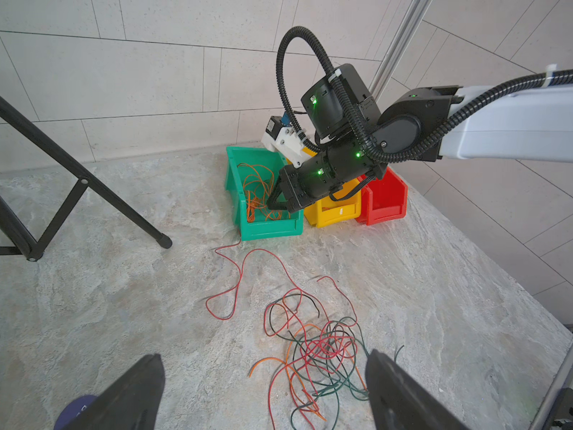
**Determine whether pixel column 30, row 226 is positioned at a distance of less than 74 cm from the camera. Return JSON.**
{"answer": true}

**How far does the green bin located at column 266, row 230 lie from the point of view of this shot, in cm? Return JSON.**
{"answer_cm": 42.7}

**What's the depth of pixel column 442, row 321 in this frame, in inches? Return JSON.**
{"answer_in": 18.0}

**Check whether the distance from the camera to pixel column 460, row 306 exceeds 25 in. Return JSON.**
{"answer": false}

